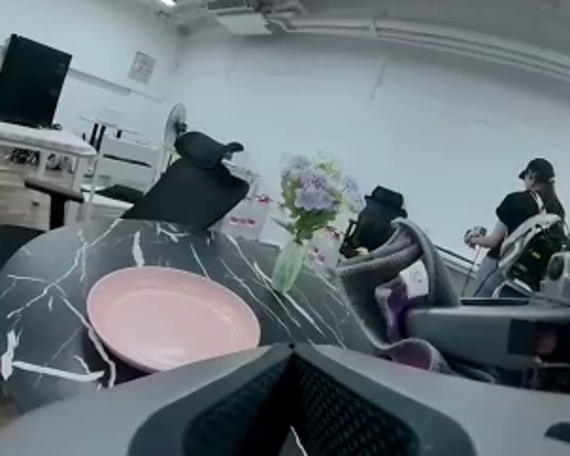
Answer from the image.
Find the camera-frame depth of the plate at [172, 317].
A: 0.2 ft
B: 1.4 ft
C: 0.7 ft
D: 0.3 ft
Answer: B: 1.4 ft
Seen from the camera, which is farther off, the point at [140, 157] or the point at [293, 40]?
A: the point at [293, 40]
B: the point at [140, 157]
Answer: A: the point at [293, 40]
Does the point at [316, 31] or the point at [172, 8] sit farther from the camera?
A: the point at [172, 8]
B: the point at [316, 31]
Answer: A: the point at [172, 8]
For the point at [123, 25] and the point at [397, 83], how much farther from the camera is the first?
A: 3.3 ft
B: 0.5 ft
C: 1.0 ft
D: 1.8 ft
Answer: A: 3.3 ft
